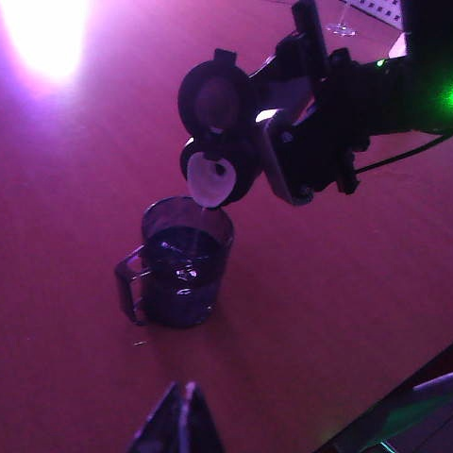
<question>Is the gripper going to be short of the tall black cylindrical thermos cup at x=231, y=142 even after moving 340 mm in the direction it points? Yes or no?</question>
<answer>no</answer>
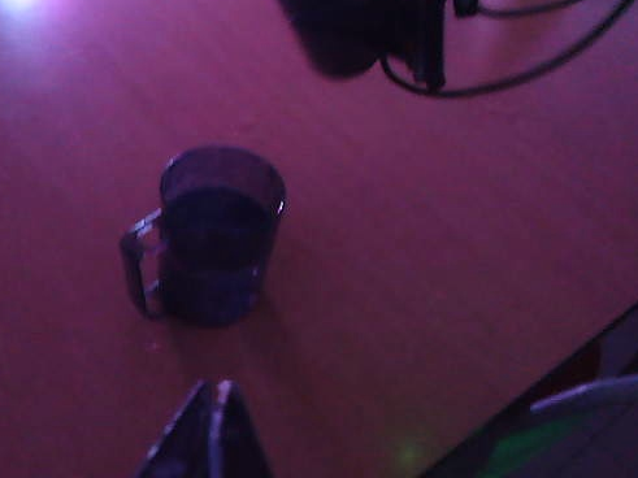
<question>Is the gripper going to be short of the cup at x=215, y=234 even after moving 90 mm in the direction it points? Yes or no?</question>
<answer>yes</answer>
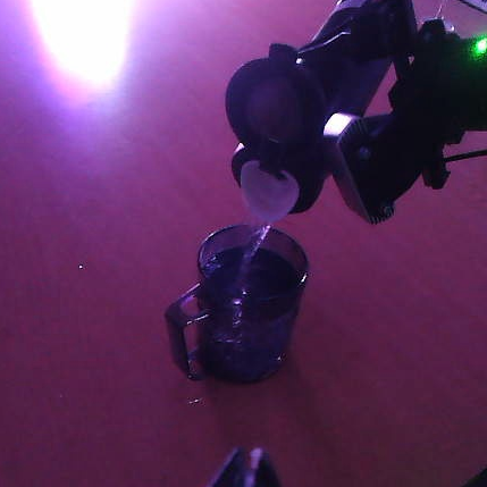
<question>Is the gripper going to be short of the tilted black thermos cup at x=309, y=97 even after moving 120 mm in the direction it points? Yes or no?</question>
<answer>yes</answer>
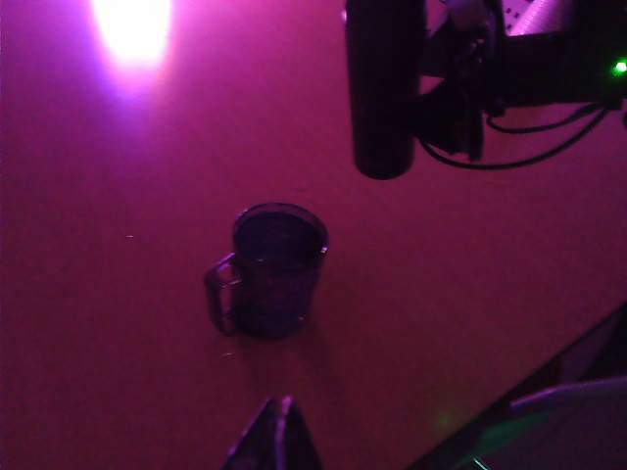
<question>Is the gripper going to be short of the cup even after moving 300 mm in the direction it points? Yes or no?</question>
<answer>no</answer>
